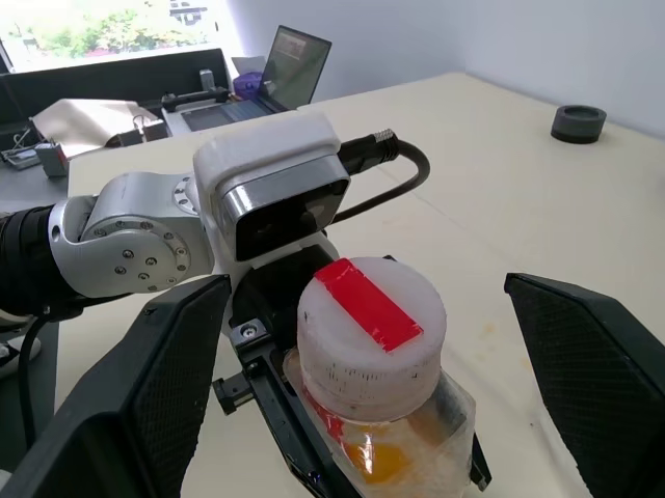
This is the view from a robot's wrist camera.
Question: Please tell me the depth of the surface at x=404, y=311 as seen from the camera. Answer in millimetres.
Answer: Approx. 108 millimetres.

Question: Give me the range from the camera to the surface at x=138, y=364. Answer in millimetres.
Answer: Approx. 62 millimetres.

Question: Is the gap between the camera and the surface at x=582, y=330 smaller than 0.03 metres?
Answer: No.

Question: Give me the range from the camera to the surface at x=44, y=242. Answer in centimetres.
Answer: Approx. 21.5 centimetres.

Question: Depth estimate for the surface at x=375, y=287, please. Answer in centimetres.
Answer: Approx. 11.4 centimetres.

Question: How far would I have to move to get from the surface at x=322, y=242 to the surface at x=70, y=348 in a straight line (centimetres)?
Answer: Approx. 26.9 centimetres.

